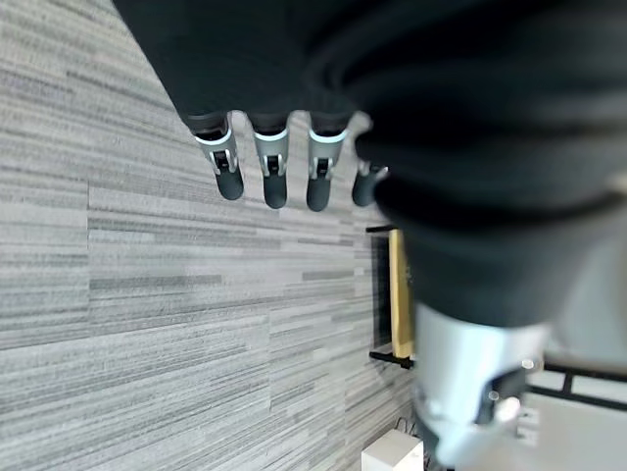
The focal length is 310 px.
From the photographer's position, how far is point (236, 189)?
0.17 meters

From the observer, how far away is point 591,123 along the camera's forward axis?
43 mm

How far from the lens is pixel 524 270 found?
50mm

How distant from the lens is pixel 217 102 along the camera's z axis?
0.08m

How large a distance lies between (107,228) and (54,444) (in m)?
0.38

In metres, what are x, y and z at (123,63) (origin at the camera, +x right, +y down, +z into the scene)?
(-0.387, -0.379, 0.599)

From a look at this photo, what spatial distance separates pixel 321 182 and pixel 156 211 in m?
0.61

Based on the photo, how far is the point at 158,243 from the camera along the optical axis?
65.1 cm

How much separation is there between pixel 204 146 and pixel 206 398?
0.76 metres

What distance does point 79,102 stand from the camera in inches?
21.50

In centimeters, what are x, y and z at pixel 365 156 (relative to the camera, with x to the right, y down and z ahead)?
(1.0, -2.2, 6.9)

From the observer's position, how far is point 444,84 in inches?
1.87

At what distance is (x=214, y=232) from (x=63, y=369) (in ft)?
1.27

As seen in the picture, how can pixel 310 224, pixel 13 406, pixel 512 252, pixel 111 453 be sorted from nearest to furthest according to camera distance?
pixel 512 252, pixel 13 406, pixel 111 453, pixel 310 224

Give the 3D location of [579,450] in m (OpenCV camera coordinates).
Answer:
(1.288, 0.971, 1.497)

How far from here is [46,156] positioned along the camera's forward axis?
1.683ft

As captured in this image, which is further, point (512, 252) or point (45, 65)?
point (45, 65)

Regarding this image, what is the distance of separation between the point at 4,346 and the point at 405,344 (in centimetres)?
118.7

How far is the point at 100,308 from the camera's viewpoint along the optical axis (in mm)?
573

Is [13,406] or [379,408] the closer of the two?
[13,406]

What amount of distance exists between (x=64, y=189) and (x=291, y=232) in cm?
55.3

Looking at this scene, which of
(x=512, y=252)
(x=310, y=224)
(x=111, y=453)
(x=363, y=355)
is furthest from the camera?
(x=363, y=355)

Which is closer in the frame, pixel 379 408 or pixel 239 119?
pixel 239 119
